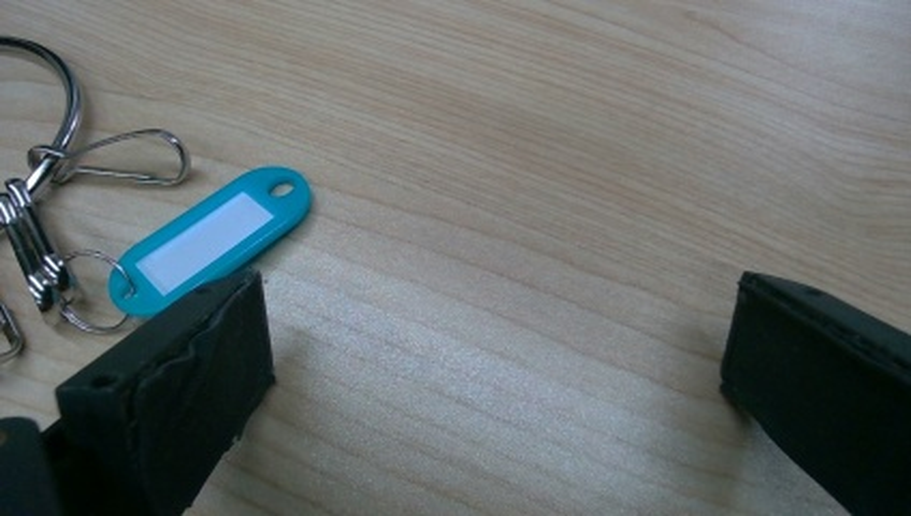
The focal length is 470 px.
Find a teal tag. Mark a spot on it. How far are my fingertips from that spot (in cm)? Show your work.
Where the fingertips would meet: pixel (491, 284), depth ≈ 11.2 cm
Teal tag: pixel (226, 231), depth ≈ 10.5 cm
Forward = object depth - fingertip depth = 10.5 - 11.2 = -0.7 cm
Right of the fingertips ≈ -6.0 cm
Down from the fingertips ≈ -1.2 cm
Straight-line distance = sqrt(forward^2 + right^2 + down^2) = sqrt((-0.7)^2 + (-6.0)^2 + (-1.2)^2) = 6.2 cm
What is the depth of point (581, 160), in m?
0.120
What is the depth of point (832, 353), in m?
0.063
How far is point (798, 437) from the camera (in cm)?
6.9
